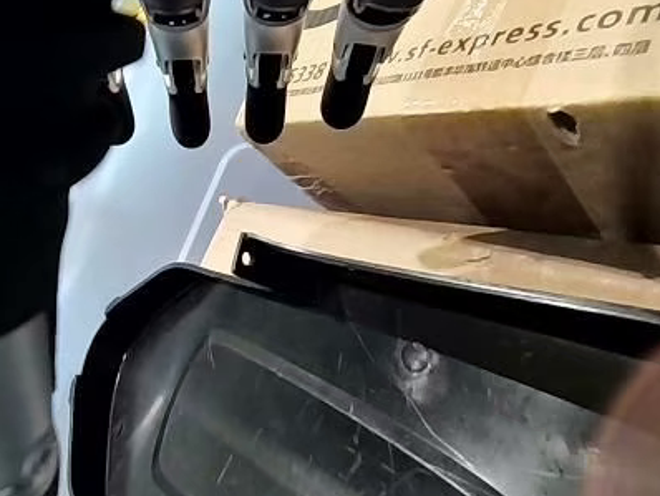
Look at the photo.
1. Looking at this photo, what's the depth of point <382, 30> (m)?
0.115m
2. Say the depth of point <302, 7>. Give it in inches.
4.8in
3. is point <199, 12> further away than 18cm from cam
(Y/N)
N
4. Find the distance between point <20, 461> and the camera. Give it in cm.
6.3cm
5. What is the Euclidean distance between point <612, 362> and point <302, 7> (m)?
0.111m
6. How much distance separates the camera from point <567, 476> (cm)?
13.5cm
